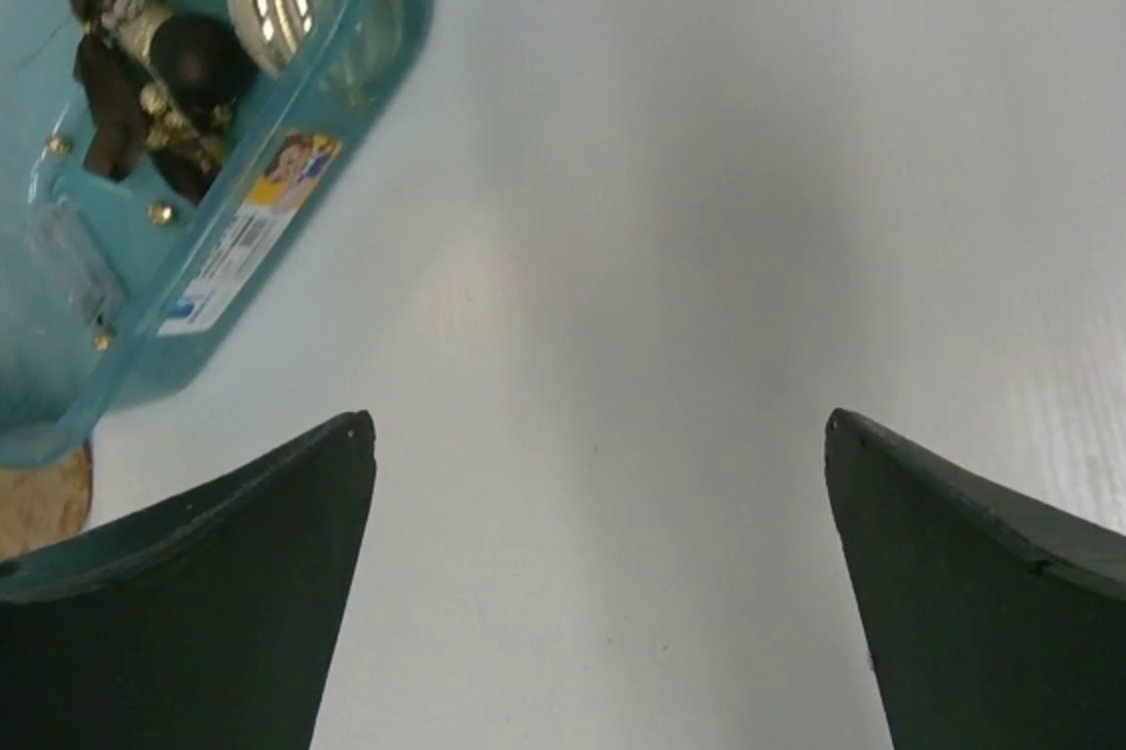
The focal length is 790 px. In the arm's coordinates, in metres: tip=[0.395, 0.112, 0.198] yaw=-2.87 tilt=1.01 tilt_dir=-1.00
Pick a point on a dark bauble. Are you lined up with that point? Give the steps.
Dark bauble: pixel (205, 57)
Spot straight below the gripper: (793, 403)
Error right in the image ≈ -0.278 m
Error up in the image ≈ 0.174 m
Image right, in the arm's axes = (cos(yaw), sin(yaw)) = (cos(-2.87), sin(-2.87)) = (-0.963, -0.268)
Image up, in the arm's axes = (-sin(yaw), cos(yaw)) = (0.268, -0.963)
Move = error right × image right + error up × image up = -0.278 × (-0.963, -0.268) + 0.174 × (0.268, -0.963) = (0.314, -0.093) m
New position = tip + move = (0.395, 0.112) + (0.314, -0.093) = (0.709, 0.019) m
Distance to move = √(0.314² + (-0.093)²) = 0.327 m
Lined up (within 0.02 m)? 0.327 ≥ 0.02, so no
